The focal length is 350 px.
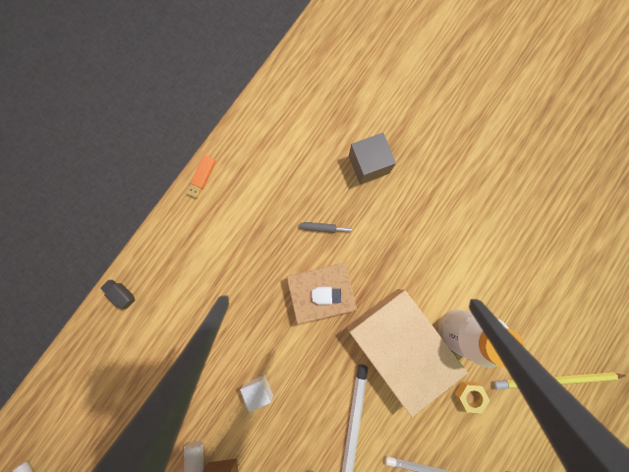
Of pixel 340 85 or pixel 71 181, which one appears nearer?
pixel 340 85

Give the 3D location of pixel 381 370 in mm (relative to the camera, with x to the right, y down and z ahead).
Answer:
(63, 126, 327)

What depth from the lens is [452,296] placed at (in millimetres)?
369

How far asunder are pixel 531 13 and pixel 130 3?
124.0cm

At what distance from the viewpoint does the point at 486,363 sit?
29.0cm

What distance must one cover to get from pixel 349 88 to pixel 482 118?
15.4 centimetres

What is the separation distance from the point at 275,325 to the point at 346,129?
231mm

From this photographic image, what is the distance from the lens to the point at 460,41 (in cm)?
40.5

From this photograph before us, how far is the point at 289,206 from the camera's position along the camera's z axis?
0.384m

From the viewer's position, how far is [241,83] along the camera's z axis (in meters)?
1.102

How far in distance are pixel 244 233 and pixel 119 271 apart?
14.2 centimetres

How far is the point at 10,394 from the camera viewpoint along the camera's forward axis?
3.258ft

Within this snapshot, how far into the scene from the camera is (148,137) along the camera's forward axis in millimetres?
1084

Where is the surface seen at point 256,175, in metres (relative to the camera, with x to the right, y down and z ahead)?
(-0.066, -0.068, 0.389)

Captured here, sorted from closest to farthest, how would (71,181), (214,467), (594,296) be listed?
1. (214,467)
2. (594,296)
3. (71,181)

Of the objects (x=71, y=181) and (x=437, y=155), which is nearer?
(x=437, y=155)

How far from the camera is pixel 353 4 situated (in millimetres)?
414
